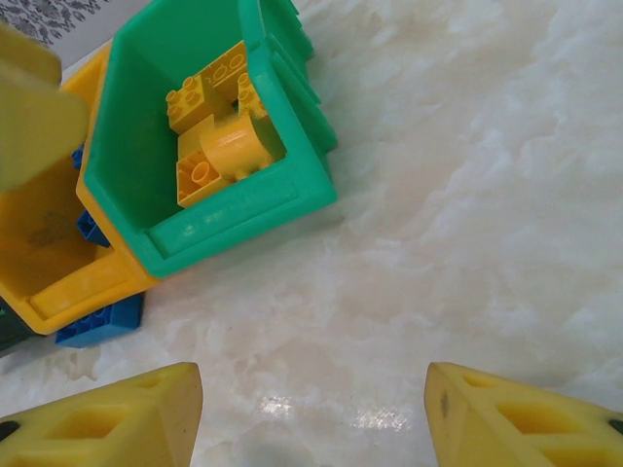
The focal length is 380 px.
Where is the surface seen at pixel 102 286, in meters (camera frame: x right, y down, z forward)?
(-0.131, 0.031, 0.238)

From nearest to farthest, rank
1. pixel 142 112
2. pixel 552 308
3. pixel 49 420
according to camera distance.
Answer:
pixel 49 420 → pixel 552 308 → pixel 142 112

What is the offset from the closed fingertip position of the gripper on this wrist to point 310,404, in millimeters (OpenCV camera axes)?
(-1, 42, 84)

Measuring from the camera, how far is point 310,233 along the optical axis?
215 mm

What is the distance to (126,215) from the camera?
208 millimetres

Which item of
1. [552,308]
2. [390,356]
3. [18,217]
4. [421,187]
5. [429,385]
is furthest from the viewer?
[18,217]

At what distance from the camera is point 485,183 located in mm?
173

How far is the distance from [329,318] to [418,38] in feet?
0.566

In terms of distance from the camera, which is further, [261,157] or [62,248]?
[62,248]

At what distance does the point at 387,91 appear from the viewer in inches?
8.82

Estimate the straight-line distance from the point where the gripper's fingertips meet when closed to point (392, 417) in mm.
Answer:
81

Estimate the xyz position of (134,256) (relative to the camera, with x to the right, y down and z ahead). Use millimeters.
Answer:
(-101, 11, 218)

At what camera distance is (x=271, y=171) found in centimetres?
18.5

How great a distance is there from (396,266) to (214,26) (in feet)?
0.715

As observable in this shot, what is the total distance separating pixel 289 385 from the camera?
186mm

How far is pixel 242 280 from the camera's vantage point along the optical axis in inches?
9.01

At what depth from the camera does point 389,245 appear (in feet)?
0.611

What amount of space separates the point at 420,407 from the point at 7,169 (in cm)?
16.7

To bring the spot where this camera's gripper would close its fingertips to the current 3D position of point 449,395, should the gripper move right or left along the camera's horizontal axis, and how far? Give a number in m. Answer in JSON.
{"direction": "right", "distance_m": 0.028}

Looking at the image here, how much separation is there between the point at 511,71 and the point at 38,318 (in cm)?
32.7

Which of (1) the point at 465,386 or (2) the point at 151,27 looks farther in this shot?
(2) the point at 151,27

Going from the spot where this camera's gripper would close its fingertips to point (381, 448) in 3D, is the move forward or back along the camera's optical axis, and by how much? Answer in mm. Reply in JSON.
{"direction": "forward", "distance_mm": 61}

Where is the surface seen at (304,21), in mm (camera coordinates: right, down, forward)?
(-6, -169, 297)

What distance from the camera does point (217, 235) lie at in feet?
0.663

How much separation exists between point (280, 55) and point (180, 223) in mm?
100

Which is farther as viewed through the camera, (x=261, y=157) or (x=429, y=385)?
(x=261, y=157)

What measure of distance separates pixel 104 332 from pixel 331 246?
0.554ft
